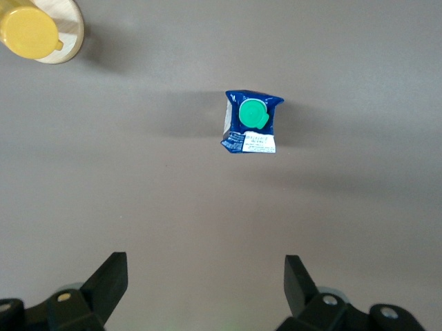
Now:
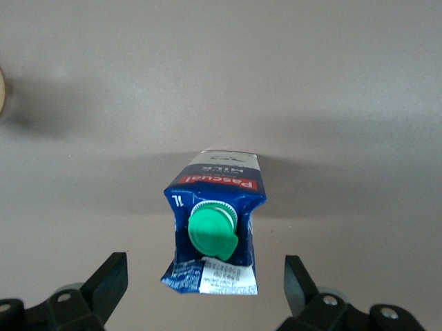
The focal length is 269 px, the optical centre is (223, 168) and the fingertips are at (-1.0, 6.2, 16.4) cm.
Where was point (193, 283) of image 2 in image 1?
[239, 146]
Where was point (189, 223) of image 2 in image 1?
[239, 110]
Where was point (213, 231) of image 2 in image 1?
[254, 112]
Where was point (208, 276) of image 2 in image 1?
[247, 142]
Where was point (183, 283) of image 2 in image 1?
[232, 146]
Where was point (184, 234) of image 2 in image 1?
[236, 117]
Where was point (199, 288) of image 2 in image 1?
[242, 149]
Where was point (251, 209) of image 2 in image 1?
[275, 105]
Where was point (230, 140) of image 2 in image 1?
[252, 84]
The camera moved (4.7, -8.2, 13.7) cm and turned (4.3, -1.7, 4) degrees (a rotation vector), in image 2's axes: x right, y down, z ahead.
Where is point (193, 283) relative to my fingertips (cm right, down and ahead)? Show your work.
Same point in image 1: (239, 146)
Lens distortion: small
With the camera's turn undone = (239, 146) rotated by (-4.3, 1.7, -4) degrees = (246, 165)
Parallax in y = 165 - 283 = -118 px
Pixels from centre = 165 - 168 = -3 px
Depth = (focal length × move down - pixels from centre × move ahead) / parallax = (269 × (-8.2) - (-3) × 13.7) / (-118) = (-2205.8 - (-41.1)) / (-118) = -2164.7 / (-118) = 18.3 cm
Right of the camera = (x - centre x) × depth / focal length = (193 - 223) × 18.3 / 269 = -2.0 cm
Down from the camera = (y - centre y) × depth / focal length = (283 - 168) × 18.3 / 269 = 7.8 cm
From the fingertips = (right, down, depth) - fingertips = (-2.0, 7.8, 18.3) - (-1.0, 6.2, 16.4) = (-1.0, 1.6, 1.9) cm
Would the fingertips close on that exact spot? no
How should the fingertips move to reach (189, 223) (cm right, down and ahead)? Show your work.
Same point in image 1: (239, 110)
Lens distortion: small
With the camera's turn undone = (239, 110) rotated by (-4.3, 1.7, -4) degrees = (243, 129)
Parallax in y = 129 - 223 = -94 px
Pixels from centre = 129 - 168 = -39 px
Depth = (focal length × move down - pixels from centre × move ahead) / parallax = (269 × (-8.2) - (-39) × 13.7) / (-94) = (-2205.8 - (-534.3)) / (-94) = -1671.5 / (-94) = 17.8 cm
Right of the camera = (x - centre x) × depth / focal length = (189 - 223) × 17.8 / 269 = -2.2 cm
Down from the camera = (y - centre y) × depth / focal length = (223 - 168) × 17.8 / 269 = 3.6 cm
From the fingertips = (right, down, depth) - fingertips = (-2.2, 3.6, 17.8) - (-1.0, 6.2, 16.4) = (-1.2, -2.6, 1.4) cm
Would the fingertips close on that exact spot? no
